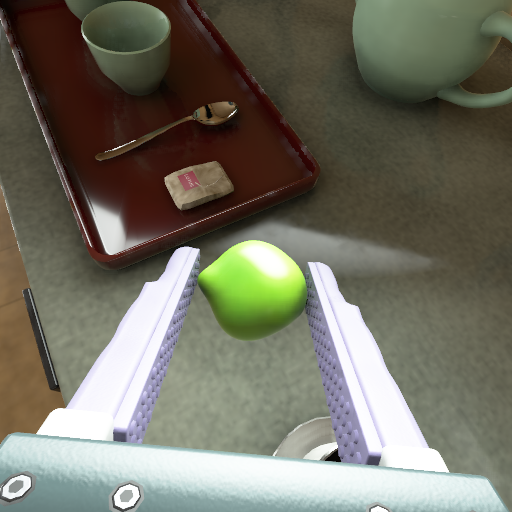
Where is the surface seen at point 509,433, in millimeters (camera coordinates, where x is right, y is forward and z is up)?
(174, 242, -122)

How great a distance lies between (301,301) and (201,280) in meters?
0.042

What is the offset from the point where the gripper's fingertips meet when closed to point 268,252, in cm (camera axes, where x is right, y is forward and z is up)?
(0.7, -2.5, 0.9)

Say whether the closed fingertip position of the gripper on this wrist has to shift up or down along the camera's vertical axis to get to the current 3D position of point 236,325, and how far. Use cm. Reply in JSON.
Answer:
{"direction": "down", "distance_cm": 2.0}

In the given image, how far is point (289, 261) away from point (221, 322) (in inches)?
1.47

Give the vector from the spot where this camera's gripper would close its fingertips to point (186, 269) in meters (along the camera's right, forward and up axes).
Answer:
(-0.026, -0.026, 0.002)

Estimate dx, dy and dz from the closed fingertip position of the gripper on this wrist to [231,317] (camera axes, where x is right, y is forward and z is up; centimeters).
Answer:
(-0.8, -3.1, -1.7)

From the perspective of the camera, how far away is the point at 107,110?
338 millimetres

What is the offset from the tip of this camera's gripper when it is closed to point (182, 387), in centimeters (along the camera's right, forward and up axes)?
(-4.8, 7.1, -8.2)

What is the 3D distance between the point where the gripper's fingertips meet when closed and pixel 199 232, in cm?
12.2

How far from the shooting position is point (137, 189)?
30.0 centimetres

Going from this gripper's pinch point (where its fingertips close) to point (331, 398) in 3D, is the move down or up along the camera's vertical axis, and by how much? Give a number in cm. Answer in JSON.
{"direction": "down", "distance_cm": 3.5}

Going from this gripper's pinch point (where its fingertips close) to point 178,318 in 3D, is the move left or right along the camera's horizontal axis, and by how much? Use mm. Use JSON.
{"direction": "left", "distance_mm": 24}

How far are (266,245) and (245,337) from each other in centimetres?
3.9

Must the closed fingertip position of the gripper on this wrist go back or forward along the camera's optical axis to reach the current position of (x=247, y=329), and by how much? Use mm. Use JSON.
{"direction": "back", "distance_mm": 30}

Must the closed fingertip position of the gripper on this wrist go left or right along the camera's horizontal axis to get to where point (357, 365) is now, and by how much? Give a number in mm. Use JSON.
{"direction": "right", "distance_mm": 30}

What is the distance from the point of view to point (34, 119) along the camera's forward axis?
0.332 m

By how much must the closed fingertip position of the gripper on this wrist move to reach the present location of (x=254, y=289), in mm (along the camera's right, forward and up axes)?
(1, -34, -6)

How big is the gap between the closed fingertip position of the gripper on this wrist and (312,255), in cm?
13.2

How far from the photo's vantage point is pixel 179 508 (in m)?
0.049
